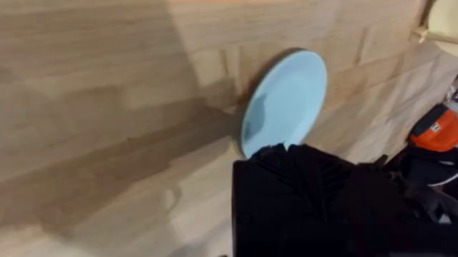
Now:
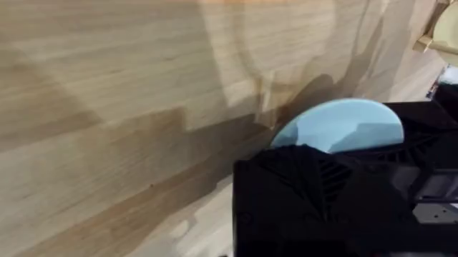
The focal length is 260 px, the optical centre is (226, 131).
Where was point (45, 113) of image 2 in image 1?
[31, 56]
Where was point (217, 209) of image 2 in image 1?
[201, 180]
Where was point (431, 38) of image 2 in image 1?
[426, 28]
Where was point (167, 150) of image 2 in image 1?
[140, 107]
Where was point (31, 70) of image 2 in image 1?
[19, 20]
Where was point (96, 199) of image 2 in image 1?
[79, 141]
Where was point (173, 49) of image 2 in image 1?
[134, 15]
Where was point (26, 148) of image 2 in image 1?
[18, 83]
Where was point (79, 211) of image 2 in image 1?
[65, 149]
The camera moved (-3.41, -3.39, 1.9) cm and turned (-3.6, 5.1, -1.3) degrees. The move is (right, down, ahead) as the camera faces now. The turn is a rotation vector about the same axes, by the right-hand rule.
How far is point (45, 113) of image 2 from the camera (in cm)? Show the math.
In image 1: (31, 56)
Lens distortion: small
With the camera's turn undone = (31, 56) rotated by (3.6, -5.1, 1.3) degrees = (-11, 26)
Disparity in y = 26 − 113 = -87 px
Pixels from centre = 26 − 131 = -105 px
Depth = (focal length × move down − pixels from centre × move ahead) / disparity = (260 × (-3.39) − (-105) × 1.9) / (-87) = (-881.4 − (-199.5)) / (-87) = -681.9 / (-87) = 7.8 cm
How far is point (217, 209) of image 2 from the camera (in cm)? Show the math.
In image 1: (201, 180)
Lens distortion: small
With the camera's turn undone = (201, 180) rotated by (3.6, -5.1, 1.3) degrees = (177, 163)
Disparity in y = 163 − 209 = -46 px
Pixels from centre = 163 − 131 = 32 px
Depth = (focal length × move down − pixels from centre × move ahead) / disparity = (260 × (-3.39) − 32 × 1.9) / (-46) = (-881.4 − 60.8) / (-46) = -942.2 / (-46) = 20.5 cm
